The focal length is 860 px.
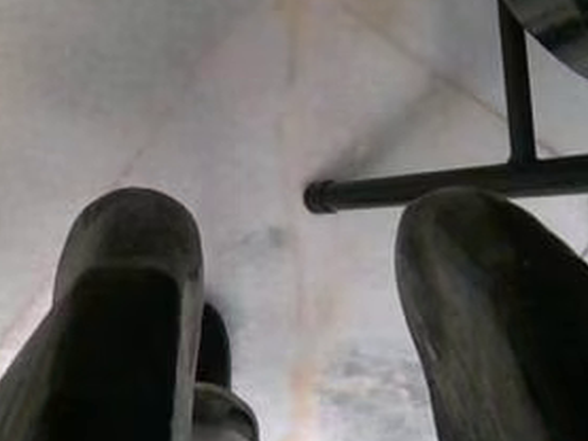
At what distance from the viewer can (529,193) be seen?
506 mm

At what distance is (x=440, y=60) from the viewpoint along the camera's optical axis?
0.657 meters

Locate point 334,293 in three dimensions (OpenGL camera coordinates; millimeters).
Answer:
(29, -54, -657)

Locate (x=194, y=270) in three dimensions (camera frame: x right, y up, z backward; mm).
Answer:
(-11, -5, -93)

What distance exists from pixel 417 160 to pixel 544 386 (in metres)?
0.596

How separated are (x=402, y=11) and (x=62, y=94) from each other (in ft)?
0.861

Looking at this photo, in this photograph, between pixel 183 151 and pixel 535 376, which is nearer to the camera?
pixel 535 376

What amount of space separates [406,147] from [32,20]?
29.6 cm

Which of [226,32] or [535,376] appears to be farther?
[226,32]

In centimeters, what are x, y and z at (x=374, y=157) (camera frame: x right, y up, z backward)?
(5.9, 4.8, -65.5)

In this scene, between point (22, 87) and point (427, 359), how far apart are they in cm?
57.5

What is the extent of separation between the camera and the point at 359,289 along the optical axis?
0.659 metres

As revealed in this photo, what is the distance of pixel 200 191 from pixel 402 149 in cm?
15.5

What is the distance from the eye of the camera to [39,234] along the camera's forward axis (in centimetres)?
62.4

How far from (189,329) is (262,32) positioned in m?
0.580

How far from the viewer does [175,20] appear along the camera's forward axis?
63.2cm

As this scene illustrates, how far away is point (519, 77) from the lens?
50.0 cm

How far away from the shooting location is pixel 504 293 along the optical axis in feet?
0.258

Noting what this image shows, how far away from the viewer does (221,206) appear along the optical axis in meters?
0.643

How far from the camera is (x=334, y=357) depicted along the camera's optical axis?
0.659 m
